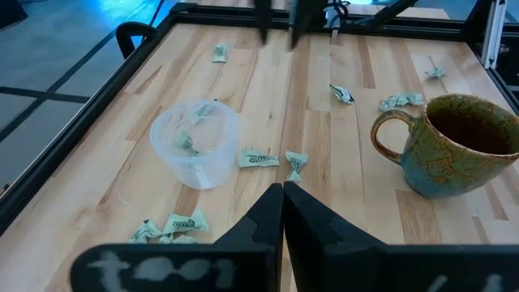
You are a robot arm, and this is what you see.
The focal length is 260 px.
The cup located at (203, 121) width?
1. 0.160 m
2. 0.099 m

2

